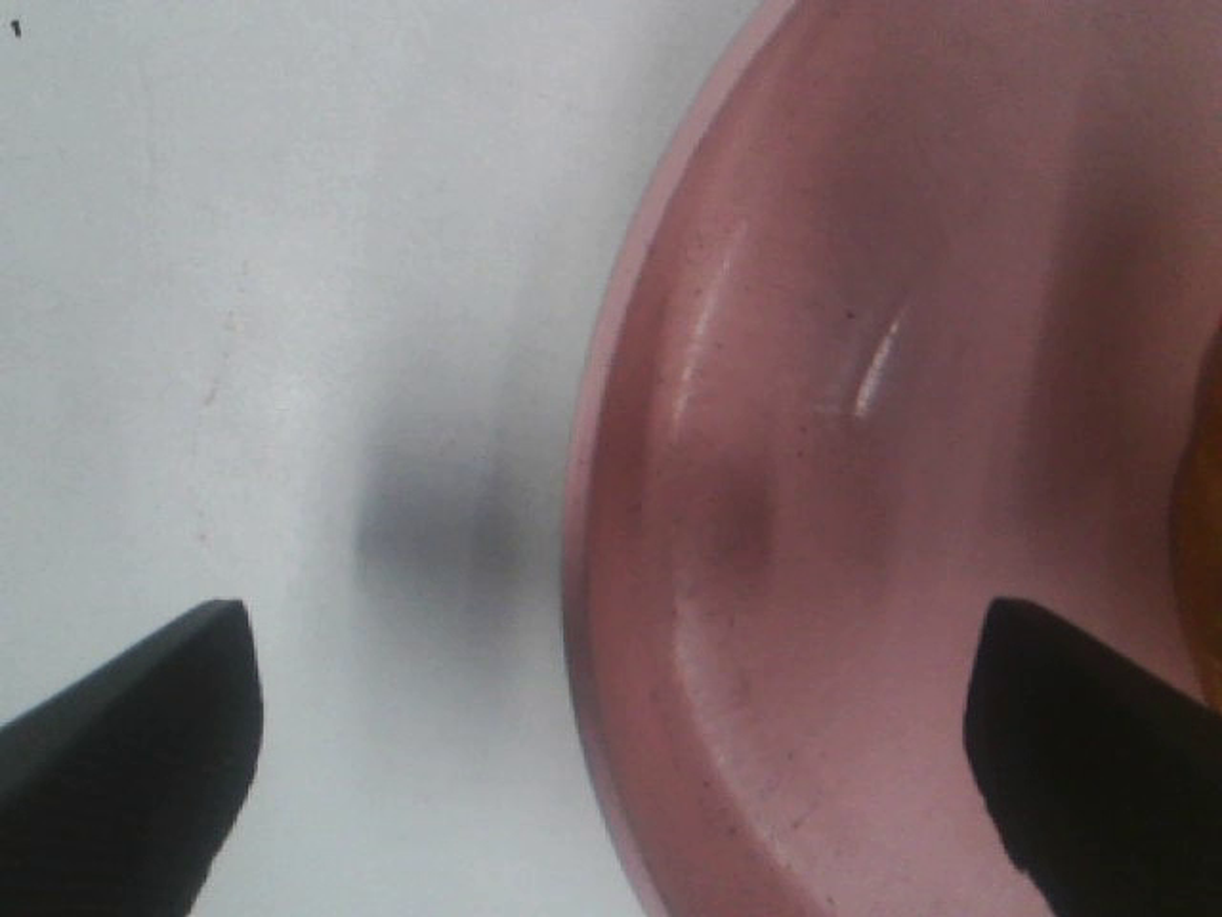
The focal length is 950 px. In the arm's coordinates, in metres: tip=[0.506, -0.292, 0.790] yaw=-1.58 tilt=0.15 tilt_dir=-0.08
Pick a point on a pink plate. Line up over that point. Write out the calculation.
Pink plate: at (913, 300)
Going straight down, the gripper lands at: (607, 604)
Gap right in the picture: about 0.046 m
Gap up in the picture: about 0.043 m
Picture right, in the arm's axes = (cos(yaw), sin(yaw)) = (cos(-1.58), sin(-1.58)) = (-0.009, -1.000)
Picture up, in the arm's axes = (-sin(yaw), cos(yaw)) = (1.000, -0.009)
Move = gap right * picture right + gap up * picture up = 0.046 * (-0.009, -1.000) + 0.043 * (1.000, -0.009) = (0.043, -0.046) m
New position = tip + move = (0.506, -0.292) + (0.043, -0.046) = (0.549, -0.338) m
Distance to move = sqrt(0.043^2 + (-0.046)^2) = 0.063 m
Lined up already (within 0.02 m)? 0.063 >= 0.02, so no
